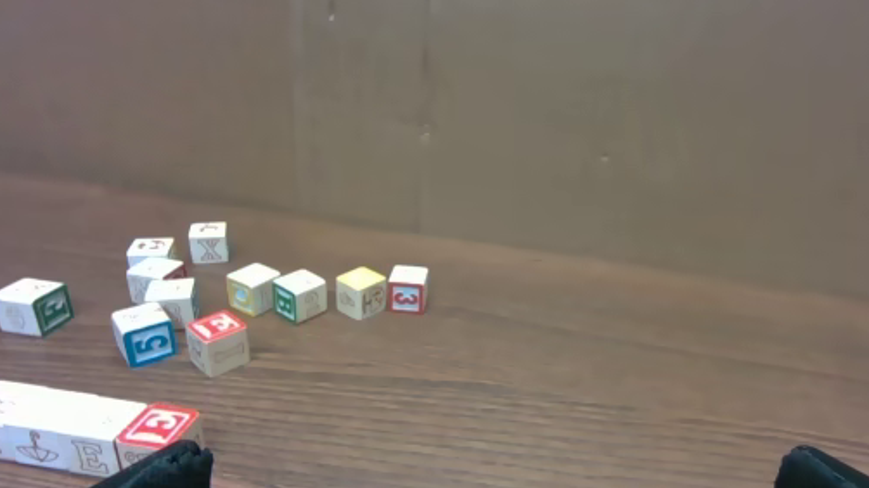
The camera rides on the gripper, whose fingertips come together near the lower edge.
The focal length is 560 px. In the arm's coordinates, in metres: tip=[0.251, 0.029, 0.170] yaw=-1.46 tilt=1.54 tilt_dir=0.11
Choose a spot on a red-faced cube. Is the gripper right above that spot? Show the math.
Red-faced cube: at (215, 331)
Where the gripper would land: below the picture
Gap right in the picture ≈ -0.187 m
Gap up in the picture ≈ 0.249 m
Picture right, in the arm's axes = (cos(yaw), sin(yaw)) = (cos(-1.46), sin(-1.46)) = (0.111, -0.994)
Picture up, in the arm's axes = (-sin(yaw), cos(yaw)) = (0.994, 0.111)
Move = gap right × picture right + gap up × picture up = -0.187 × (0.111, -0.994) + 0.249 × (0.994, 0.111) = (0.227, 0.214) m
Target = tip + move = (0.251, 0.029) + (0.227, 0.214) = (0.478, 0.243) m
Distance to move = √(0.227² + 0.214²) = 0.312 m
Lined up (within 0.02 m)? 0.312 ≥ 0.02, so no
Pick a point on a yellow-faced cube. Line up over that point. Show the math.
Yellow-faced cube: at (362, 284)
Where the gripper would land: below the picture
Gap right in the picture ≈ -0.107 m
Gap up in the picture ≈ 0.334 m
Picture right, in the arm's axes = (cos(yaw), sin(yaw)) = (cos(-1.46), sin(-1.46)) = (0.111, -0.994)
Picture up, in the arm's axes = (-sin(yaw), cos(yaw)) = (0.994, 0.111)
Move = gap right × picture right + gap up × picture up = -0.107 × (0.111, -0.994) + 0.334 × (0.994, 0.111) = (0.320, 0.143) m
Target = tip + move = (0.251, 0.029) + (0.320, 0.143) = (0.571, 0.172) m
Distance to move = √(0.320² + 0.143²) = 0.350 m
Lined up already (within 0.02 m)? 0.350 ≥ 0.02, so no
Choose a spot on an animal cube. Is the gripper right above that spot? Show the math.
Animal cube: at (32, 303)
Where the gripper would land: below the picture
Gap right in the picture ≈ -0.323 m
Gap up in the picture ≈ 0.265 m
Picture right, in the arm's axes = (cos(yaw), sin(yaw)) = (cos(-1.46), sin(-1.46)) = (0.111, -0.994)
Picture up, in the arm's axes = (-sin(yaw), cos(yaw)) = (0.994, 0.111)
Move = gap right × picture right + gap up × picture up = -0.323 × (0.111, -0.994) + 0.265 × (0.994, 0.111) = (0.228, 0.350) m
Target = tip + move = (0.251, 0.029) + (0.228, 0.350) = (0.479, 0.379) m
Distance to move = √(0.228² + 0.350²) = 0.418 m
Lined up (within 0.02 m)? 0.418 ≥ 0.02, so no
